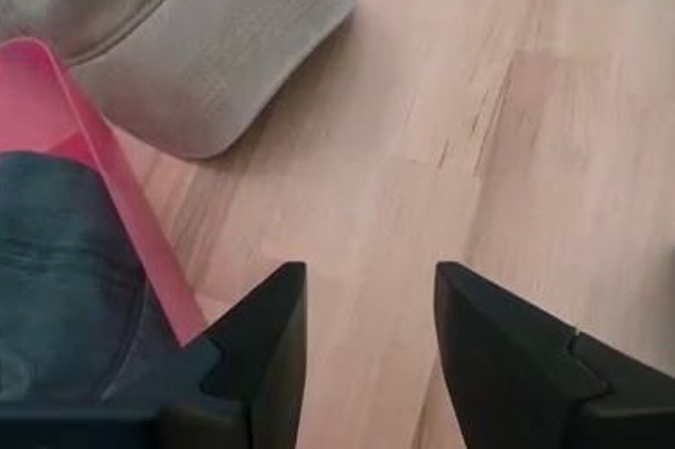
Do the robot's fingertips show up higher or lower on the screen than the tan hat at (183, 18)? Lower
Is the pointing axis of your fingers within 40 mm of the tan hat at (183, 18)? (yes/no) No
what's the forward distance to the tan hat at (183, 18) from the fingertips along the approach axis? 194 mm
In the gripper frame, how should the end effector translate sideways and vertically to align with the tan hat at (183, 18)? Left: 77 mm; up: 40 mm
